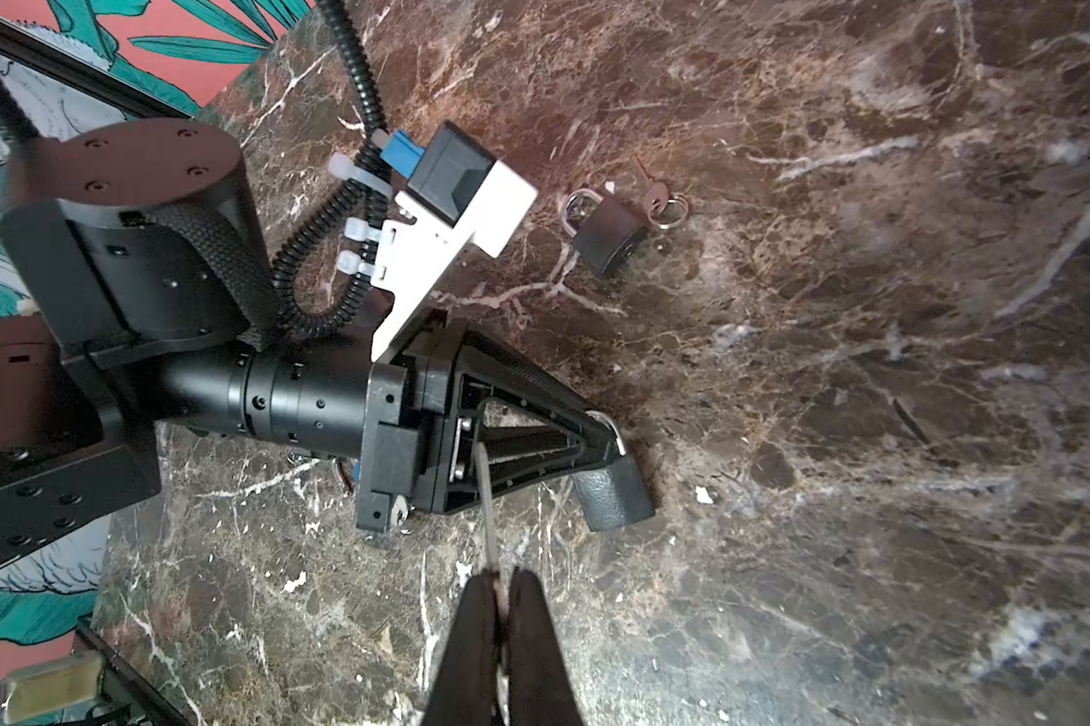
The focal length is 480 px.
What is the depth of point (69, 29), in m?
0.65
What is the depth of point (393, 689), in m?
0.30
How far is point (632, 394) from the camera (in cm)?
23.8
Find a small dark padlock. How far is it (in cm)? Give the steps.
Pixel: (611, 231)
Edge pixels: (575, 247), (625, 205)
Size in the image = √((625 - 575)² + (247 - 205)²) = 65 px
Physical size ≈ 3.3 cm
Depth = focal length · physical size / size in the image = 480 · 3.3 / 65 = 24.4 cm
